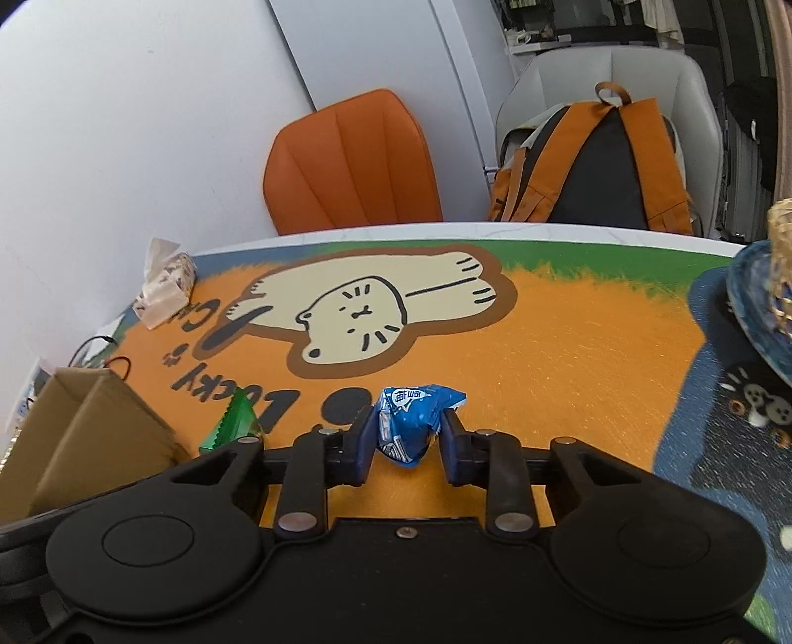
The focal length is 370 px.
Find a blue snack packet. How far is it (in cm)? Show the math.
Location: (410, 421)
Endpoints: (380, 452), (433, 384)
Size in the image = √((433 − 380)² + (452 − 384)²) = 86 px
Physical size ≈ 3.3 cm
Depth = focal length × physical size ÷ size in the image = 370 × 3.3 ÷ 86 = 14.2 cm
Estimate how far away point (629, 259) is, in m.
0.251
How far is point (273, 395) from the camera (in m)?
0.268
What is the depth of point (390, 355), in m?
0.259
